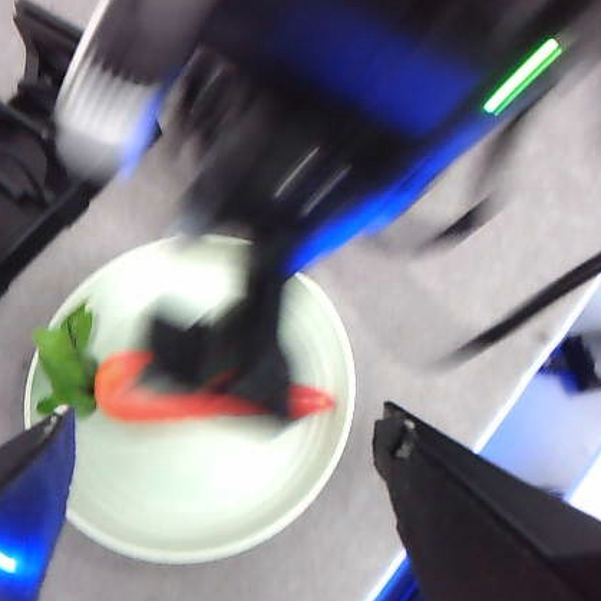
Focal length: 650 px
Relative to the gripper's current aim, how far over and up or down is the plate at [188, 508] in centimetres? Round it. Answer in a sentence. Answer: Before approaching the plate at [188, 508], the arm must first move 2 cm left and 18 cm down.
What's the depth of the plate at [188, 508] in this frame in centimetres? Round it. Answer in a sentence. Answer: The distance between the lens and the plate at [188, 508] is 38 cm.
